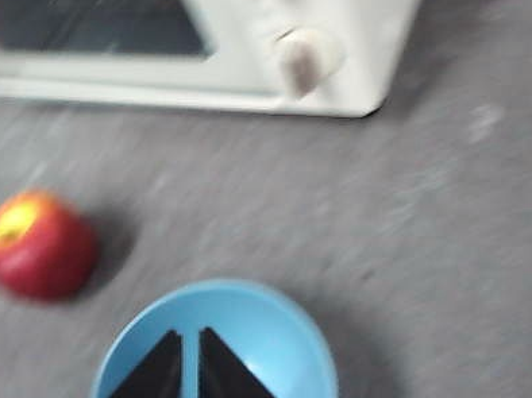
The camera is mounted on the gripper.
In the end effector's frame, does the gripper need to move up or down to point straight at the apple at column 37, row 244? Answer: You'd move down.
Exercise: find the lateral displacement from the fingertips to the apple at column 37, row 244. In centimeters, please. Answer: 9.3 centimeters to the left or so.
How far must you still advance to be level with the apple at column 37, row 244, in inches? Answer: About 9.3 inches.
